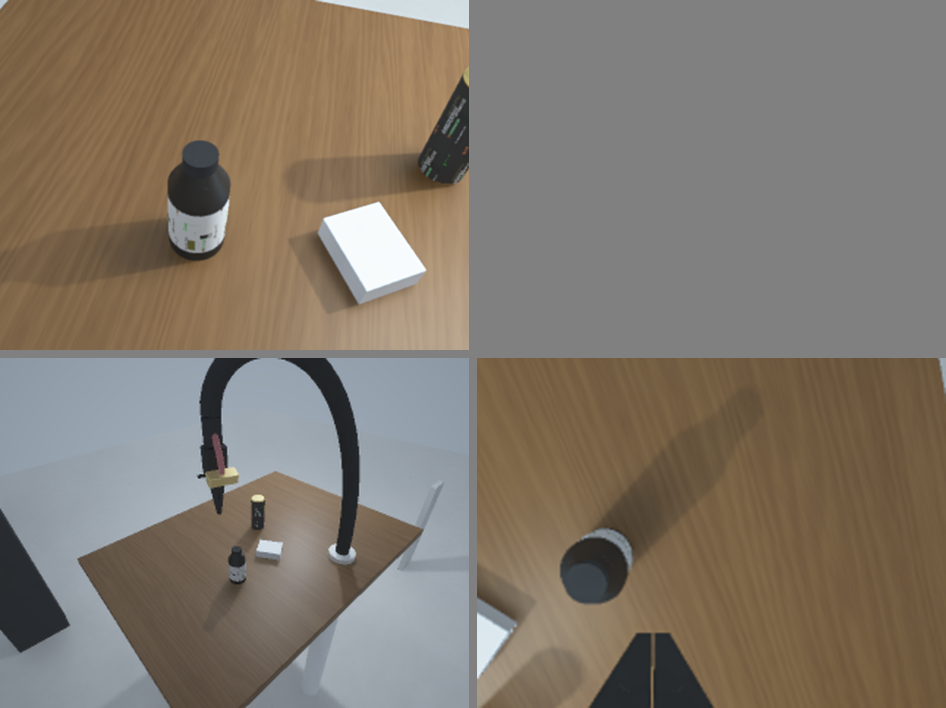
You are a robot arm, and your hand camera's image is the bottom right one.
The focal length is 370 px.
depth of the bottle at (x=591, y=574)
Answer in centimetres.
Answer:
Roughly 25.2cm.
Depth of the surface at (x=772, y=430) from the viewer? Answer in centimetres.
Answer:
Roughly 38.6cm.
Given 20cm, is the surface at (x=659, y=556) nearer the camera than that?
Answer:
Nope.
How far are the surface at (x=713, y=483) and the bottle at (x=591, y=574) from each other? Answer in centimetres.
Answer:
Roughly 17.3cm.
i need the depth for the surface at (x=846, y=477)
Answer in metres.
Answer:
Roughly 0.404m.
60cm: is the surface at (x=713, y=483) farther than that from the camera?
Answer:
Nope.
